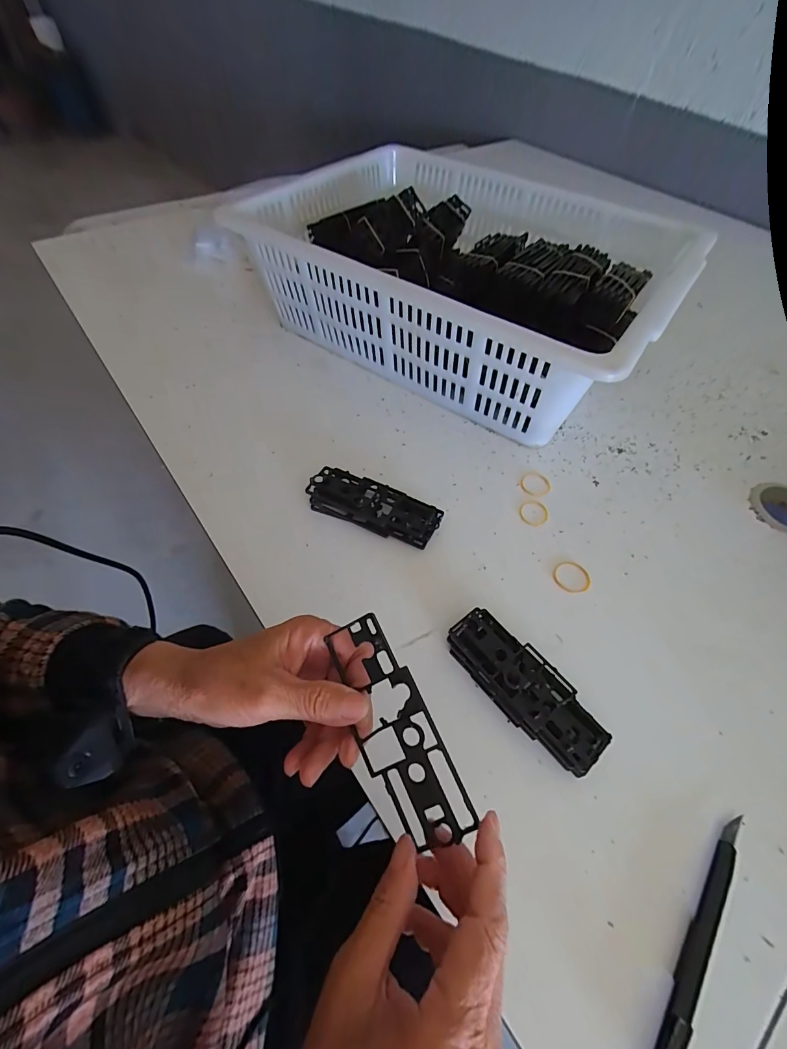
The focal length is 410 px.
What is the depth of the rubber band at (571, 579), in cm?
37.1
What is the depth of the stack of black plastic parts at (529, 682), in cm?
30.5
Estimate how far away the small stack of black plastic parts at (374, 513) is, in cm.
39.7
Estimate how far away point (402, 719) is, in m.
0.22
